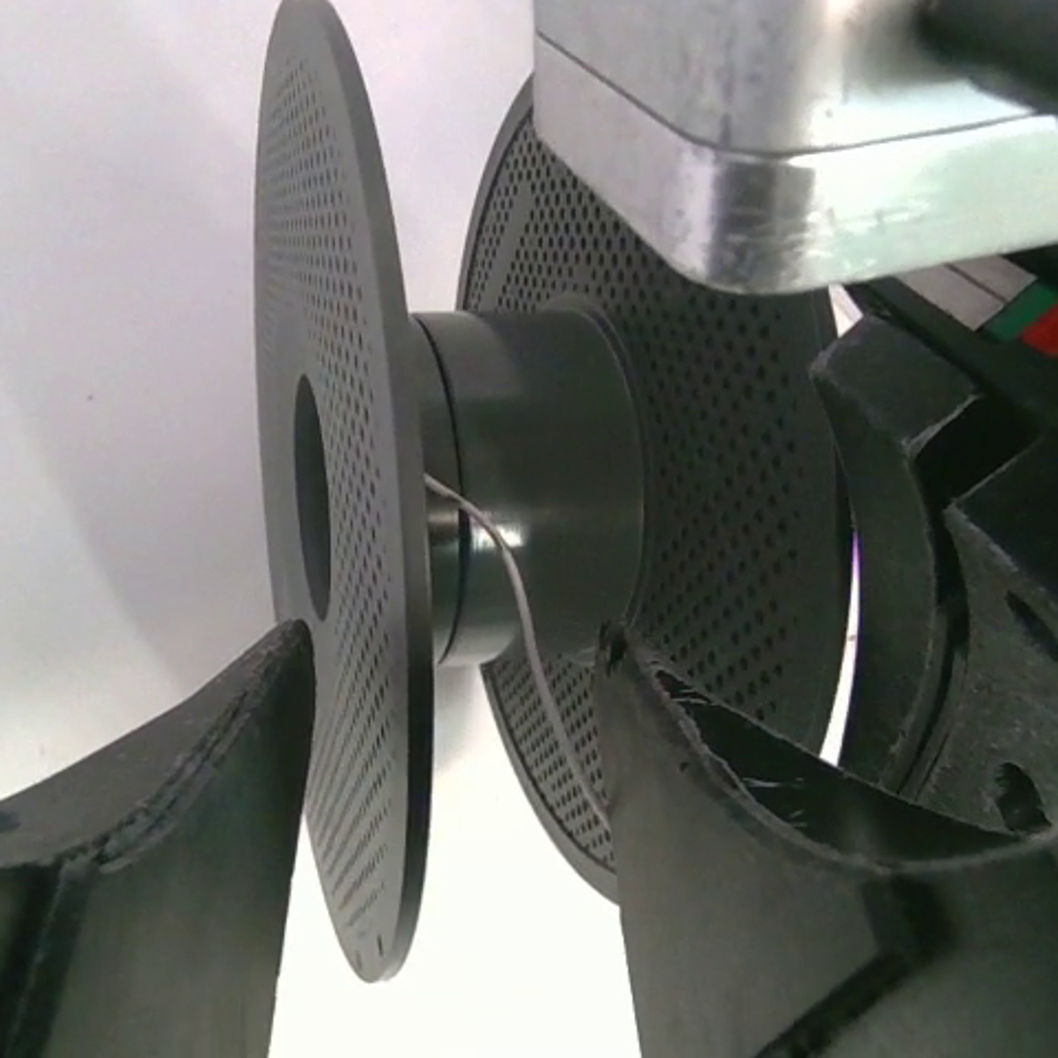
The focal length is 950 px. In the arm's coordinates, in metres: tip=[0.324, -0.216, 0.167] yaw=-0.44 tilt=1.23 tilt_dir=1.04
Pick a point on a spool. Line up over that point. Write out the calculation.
Spool: at (519, 395)
Going straight down, the gripper lands at: (453, 644)
Error right in the image ≈ 0.016 m
Error up in the image ≈ 0.051 m
Image right, in the arm's axes = (cos(yaw), sin(yaw)) = (cos(-0.44), sin(-0.44)) = (0.905, -0.426)
Image up, in the arm's axes = (-sin(yaw), cos(yaw)) = (0.426, 0.905)
Move = error right × image right + error up × image up = 0.016 × (0.905, -0.426) + 0.051 × (0.426, 0.905) = (0.036, 0.039) m
Goal = tip + move = (0.324, -0.216) + (0.036, 0.039) = (0.360, -0.177) m
Length of the move = √(0.036² + 0.039²) = 0.053 m
Already lined up (within 0.02 m)? 0.053 ≥ 0.02, so no
